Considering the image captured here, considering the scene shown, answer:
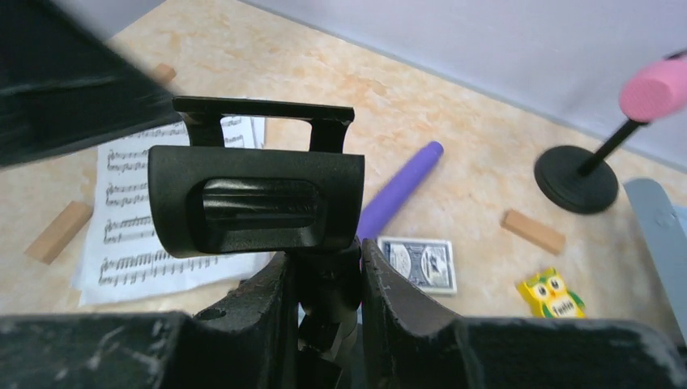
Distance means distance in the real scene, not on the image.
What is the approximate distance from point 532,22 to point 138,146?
587 mm

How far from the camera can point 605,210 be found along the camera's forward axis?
48.3 centimetres

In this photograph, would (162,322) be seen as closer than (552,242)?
Yes

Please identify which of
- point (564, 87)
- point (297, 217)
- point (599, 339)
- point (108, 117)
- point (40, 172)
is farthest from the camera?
point (564, 87)

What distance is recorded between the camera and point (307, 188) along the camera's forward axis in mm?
94

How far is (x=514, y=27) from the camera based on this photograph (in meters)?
0.516

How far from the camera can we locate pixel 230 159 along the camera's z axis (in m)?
0.085

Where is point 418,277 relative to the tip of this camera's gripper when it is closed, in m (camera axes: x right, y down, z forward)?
(0.089, 0.071, 0.250)

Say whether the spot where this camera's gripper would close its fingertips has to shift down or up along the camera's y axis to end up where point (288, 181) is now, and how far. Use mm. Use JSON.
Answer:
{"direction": "up", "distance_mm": 24}

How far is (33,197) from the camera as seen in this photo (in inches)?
17.43

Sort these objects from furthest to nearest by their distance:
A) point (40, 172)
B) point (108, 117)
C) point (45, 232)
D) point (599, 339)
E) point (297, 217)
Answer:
point (40, 172), point (45, 232), point (108, 117), point (297, 217), point (599, 339)

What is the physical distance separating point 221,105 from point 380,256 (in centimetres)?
7.0

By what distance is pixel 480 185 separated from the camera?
49.1 centimetres

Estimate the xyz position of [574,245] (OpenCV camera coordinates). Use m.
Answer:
(0.301, 0.064, 0.452)

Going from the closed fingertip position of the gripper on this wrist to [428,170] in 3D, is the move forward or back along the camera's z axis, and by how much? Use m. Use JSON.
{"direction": "forward", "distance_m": 0.324}

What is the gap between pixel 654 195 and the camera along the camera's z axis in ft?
1.215

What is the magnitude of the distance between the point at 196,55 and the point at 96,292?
0.410 metres

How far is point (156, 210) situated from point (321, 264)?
0.168 feet

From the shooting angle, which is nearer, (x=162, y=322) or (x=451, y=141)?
(x=162, y=322)

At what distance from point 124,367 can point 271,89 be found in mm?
575

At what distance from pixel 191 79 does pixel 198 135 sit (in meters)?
0.540

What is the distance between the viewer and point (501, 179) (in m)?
0.500

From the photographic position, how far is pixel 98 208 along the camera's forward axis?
1.431 ft

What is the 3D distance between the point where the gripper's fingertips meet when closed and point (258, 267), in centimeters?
27.6

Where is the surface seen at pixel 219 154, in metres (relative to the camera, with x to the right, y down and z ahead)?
(-0.030, -0.010, 0.085)

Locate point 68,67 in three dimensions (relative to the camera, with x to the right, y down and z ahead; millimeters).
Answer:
(-103, -48, 130)

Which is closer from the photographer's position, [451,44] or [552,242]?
[552,242]
